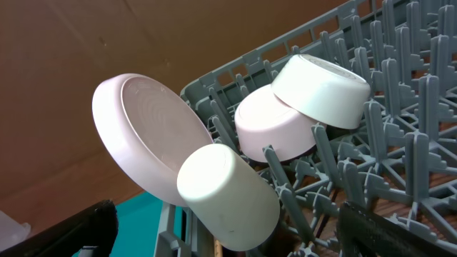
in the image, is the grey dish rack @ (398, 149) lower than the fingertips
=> No.
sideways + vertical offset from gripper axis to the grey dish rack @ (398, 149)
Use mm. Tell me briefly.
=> It's 186 millimeters right and 54 millimeters down.
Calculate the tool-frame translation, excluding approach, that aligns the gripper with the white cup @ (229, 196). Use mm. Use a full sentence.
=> It's 2 millimeters right and 52 millimeters down in the gripper's frame.
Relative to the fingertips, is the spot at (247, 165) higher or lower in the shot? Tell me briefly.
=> The spot at (247, 165) is higher in the shot.
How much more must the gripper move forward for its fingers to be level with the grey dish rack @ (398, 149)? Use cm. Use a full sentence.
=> The forward distance from the fingertips along the approach axis to the grey dish rack @ (398, 149) is 14.7 centimeters.
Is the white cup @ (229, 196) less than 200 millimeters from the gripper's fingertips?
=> Yes
